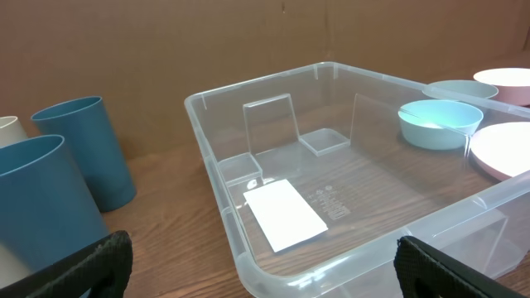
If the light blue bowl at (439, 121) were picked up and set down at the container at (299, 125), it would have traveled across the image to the left.
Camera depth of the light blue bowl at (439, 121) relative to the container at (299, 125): closer.
